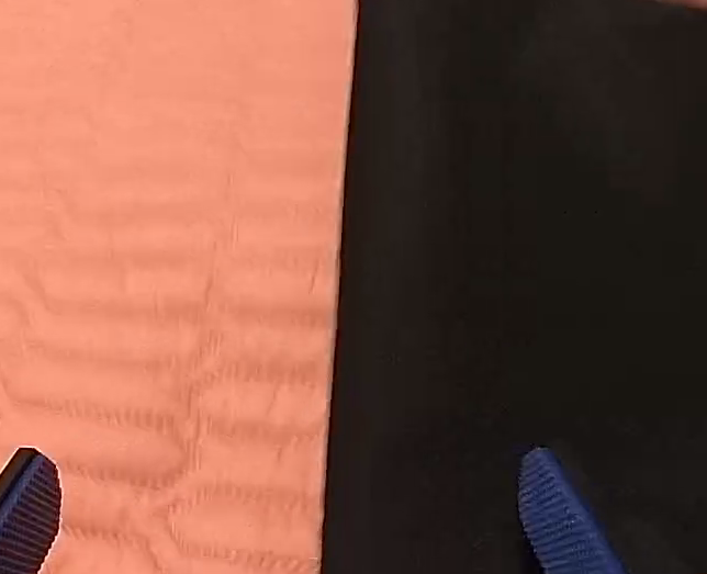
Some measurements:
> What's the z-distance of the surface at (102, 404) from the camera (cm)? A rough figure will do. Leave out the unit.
22
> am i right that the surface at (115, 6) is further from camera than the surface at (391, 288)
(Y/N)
Y
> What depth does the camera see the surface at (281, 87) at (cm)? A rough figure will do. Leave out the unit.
28
